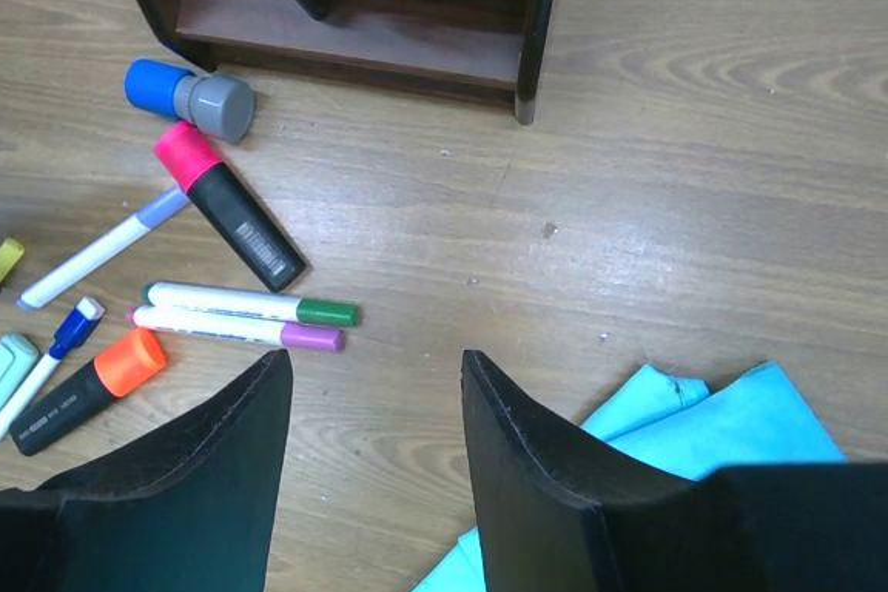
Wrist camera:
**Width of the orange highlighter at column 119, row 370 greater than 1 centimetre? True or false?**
True.

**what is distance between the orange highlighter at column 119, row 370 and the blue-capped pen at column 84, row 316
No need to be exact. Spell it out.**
Four centimetres.

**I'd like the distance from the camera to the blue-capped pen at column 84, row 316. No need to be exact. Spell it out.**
Thirty-four centimetres.

